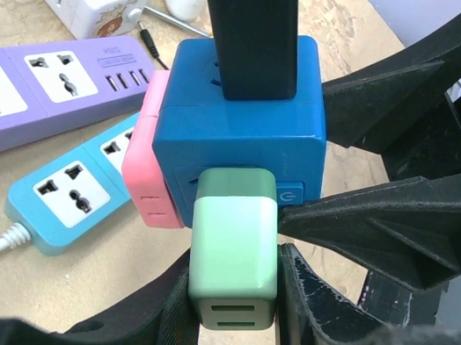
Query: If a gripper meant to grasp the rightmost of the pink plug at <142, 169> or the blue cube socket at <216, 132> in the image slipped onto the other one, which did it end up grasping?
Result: The pink plug.
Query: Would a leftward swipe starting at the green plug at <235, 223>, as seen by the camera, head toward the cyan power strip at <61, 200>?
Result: Yes.
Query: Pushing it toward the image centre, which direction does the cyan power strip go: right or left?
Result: Right.
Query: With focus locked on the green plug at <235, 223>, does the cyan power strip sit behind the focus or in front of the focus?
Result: Behind the focus.
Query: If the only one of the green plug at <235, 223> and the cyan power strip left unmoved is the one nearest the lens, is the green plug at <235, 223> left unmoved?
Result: Yes.
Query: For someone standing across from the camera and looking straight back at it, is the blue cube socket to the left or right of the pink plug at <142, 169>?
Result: Left.
